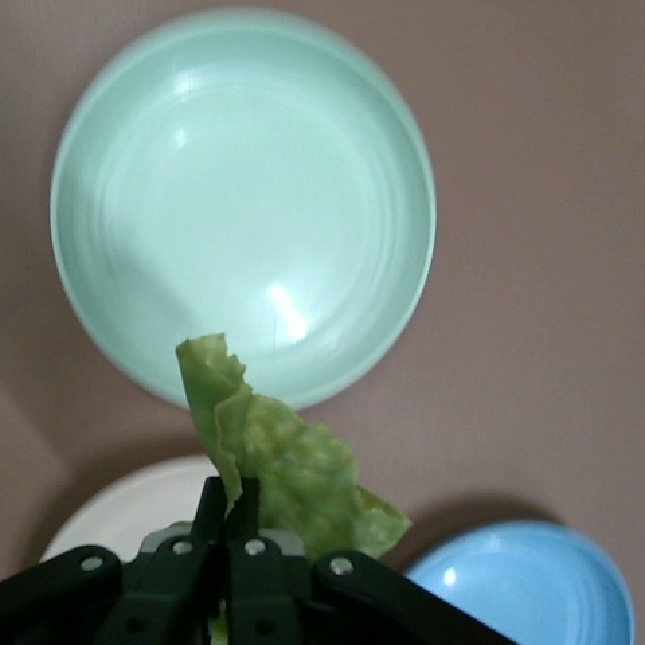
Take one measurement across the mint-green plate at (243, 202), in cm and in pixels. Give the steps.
Real size ~ 19.9 cm
Opposite edges: (50, 206), (435, 211)
Size in pixels = sqrt((435 - 50)**2 + (211 - 206)**2) = 385 px
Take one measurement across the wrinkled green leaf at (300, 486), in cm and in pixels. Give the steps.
Real size ~ 7.4 cm
Opposite edges: (182, 380), (378, 556)
Size in pixels = sqrt((378 - 182)**2 + (556 - 380)**2) = 263 px
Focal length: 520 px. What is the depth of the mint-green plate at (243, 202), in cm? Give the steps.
Depth = focal length * real size / size in pixels = 520 * 19.9 / 385 = 26.9 cm
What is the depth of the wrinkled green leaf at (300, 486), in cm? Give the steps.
Depth = focal length * real size / size in pixels = 520 * 7.4 / 263 = 14.6 cm
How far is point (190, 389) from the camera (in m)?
0.150
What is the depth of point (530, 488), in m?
0.351
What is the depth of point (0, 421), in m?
0.282
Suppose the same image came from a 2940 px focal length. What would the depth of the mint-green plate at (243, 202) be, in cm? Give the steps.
Depth = focal length * real size / size in pixels = 2940 * 19.9 / 385 = 152.0 cm
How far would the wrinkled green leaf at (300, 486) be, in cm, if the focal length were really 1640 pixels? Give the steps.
Depth = focal length * real size / size in pixels = 1640 * 7.4 / 263 = 46.1 cm
